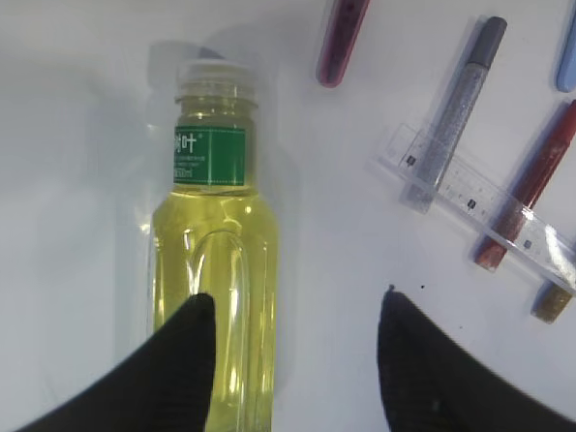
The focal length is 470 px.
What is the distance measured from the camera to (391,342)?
0.107 m

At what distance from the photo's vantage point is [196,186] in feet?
0.721

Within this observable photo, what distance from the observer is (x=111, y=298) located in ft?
0.858

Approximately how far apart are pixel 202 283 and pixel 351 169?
0.380ft

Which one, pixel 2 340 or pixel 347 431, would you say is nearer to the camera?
pixel 2 340

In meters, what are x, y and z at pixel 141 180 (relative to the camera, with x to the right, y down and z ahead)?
(-0.079, -0.019, 0.259)

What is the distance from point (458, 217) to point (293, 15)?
0.536 ft

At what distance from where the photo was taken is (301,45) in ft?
0.897

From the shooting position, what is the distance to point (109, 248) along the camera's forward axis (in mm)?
258

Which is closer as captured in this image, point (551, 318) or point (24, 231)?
point (24, 231)

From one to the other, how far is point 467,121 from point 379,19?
8.3 centimetres

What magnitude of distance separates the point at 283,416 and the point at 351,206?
0.135m

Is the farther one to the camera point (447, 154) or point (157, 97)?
point (447, 154)

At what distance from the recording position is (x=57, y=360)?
25.8 centimetres

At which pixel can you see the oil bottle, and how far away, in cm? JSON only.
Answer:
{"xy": [213, 275], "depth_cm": 23.4}

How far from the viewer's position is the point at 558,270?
0.327m

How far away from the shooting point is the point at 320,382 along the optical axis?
29.9cm

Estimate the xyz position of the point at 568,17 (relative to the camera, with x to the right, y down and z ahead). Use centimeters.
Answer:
(18.8, -13.3, 31.8)
